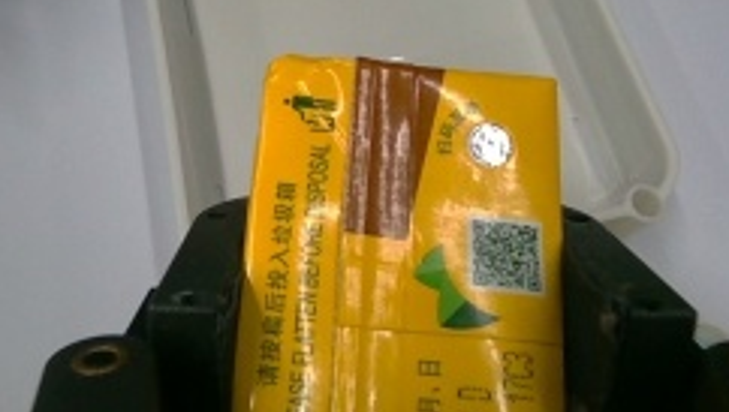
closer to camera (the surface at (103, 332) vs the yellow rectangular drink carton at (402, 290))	the yellow rectangular drink carton at (402, 290)
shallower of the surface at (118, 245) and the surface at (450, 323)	the surface at (450, 323)
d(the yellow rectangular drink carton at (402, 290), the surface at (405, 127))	1 inch
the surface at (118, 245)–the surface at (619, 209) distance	8 inches
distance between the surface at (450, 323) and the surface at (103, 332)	9 inches
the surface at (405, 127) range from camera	3 inches
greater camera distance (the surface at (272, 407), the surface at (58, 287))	the surface at (58, 287)
